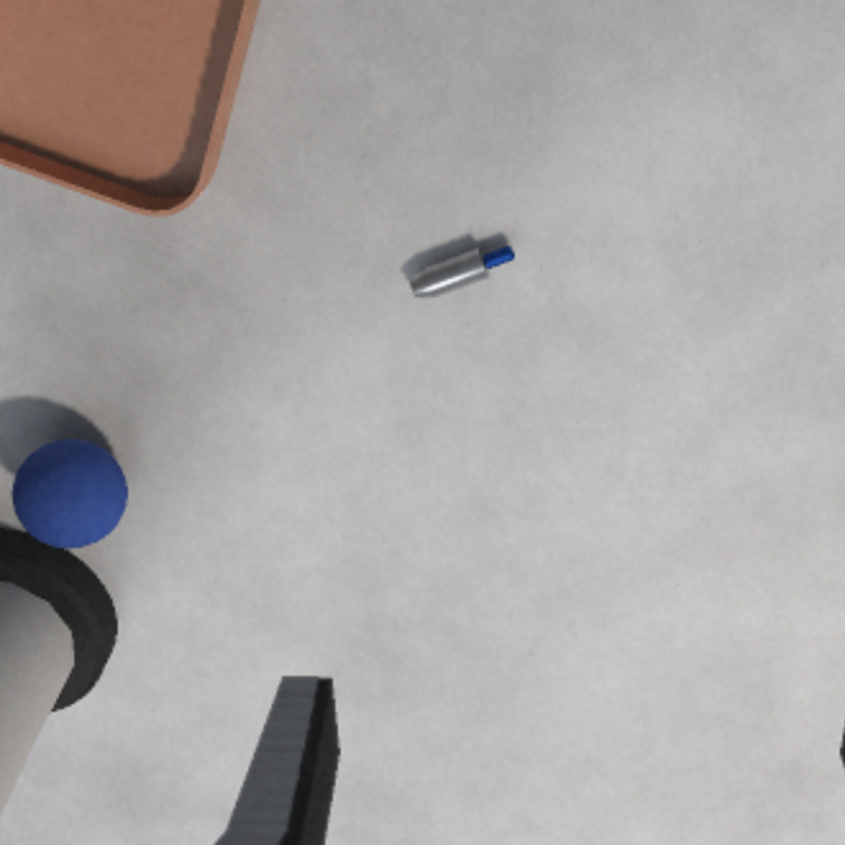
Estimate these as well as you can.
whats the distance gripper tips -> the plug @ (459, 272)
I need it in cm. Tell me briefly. Approximately 28.7 centimeters.
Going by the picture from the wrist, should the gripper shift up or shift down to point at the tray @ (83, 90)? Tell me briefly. Up, in the image.
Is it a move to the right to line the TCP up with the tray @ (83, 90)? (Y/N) N
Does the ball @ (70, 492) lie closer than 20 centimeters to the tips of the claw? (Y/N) N
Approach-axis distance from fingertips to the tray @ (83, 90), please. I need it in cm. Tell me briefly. Approx. 29.2 centimeters.
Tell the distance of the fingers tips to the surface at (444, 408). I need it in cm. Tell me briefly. About 31.5 centimeters straight-line.
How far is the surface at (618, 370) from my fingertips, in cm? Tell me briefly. Estimated at 30.8 centimeters.
